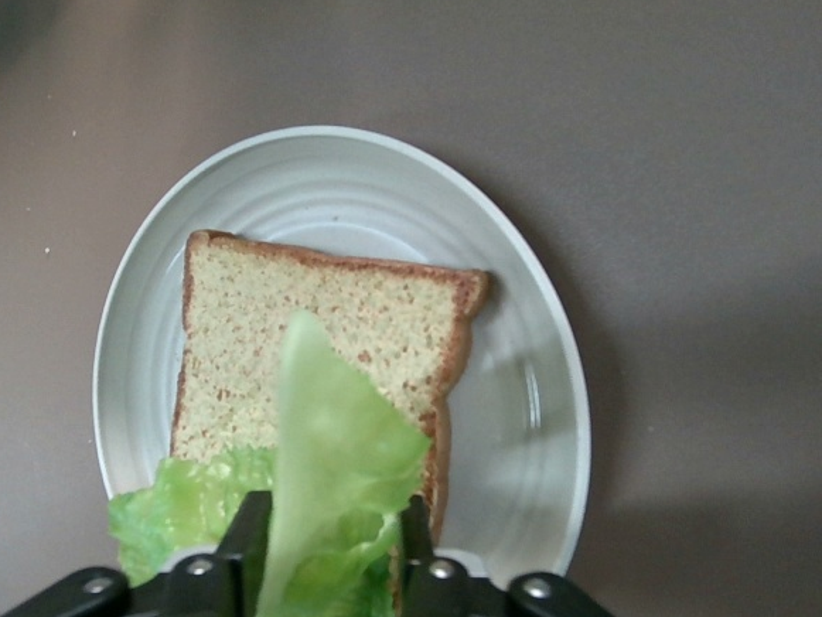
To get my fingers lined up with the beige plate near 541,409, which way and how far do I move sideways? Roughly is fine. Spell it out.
six centimetres right
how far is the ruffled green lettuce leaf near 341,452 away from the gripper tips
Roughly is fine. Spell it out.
four centimetres
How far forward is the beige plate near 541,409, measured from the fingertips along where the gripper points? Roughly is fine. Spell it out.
one centimetre
